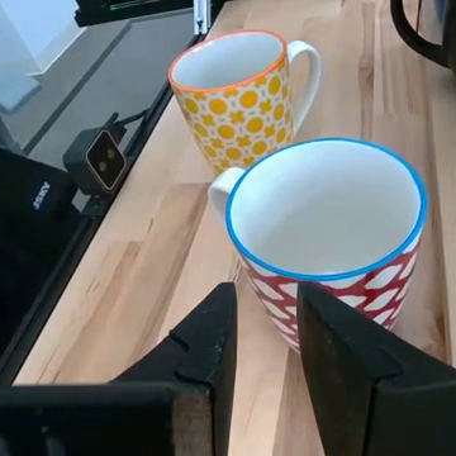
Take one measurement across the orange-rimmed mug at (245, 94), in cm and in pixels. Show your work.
Actual span ~ 11.3 cm
Endpoints: (187, 122), (320, 59)
Span in the image = sqrt((320 - 187)**2 + (122 - 59)**2) = 147 px
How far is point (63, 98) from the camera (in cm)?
256.2
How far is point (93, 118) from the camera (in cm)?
226.5
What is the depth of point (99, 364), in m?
0.277
